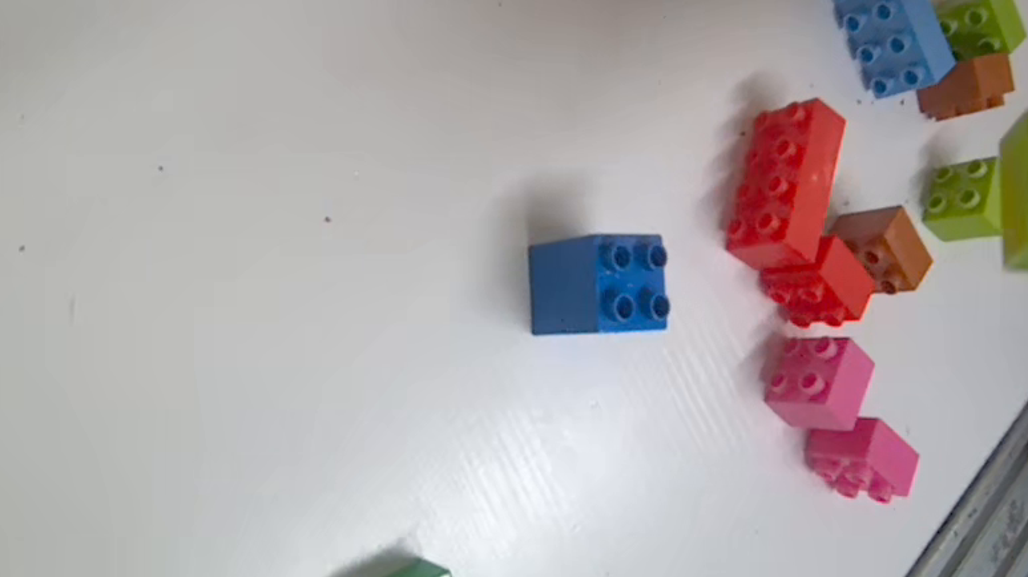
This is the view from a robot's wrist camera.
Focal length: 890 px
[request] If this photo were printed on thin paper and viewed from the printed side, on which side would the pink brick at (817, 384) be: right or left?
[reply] right
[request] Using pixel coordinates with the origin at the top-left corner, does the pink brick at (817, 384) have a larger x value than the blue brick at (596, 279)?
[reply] yes
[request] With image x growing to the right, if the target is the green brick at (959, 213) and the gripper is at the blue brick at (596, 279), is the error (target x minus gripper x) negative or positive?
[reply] positive
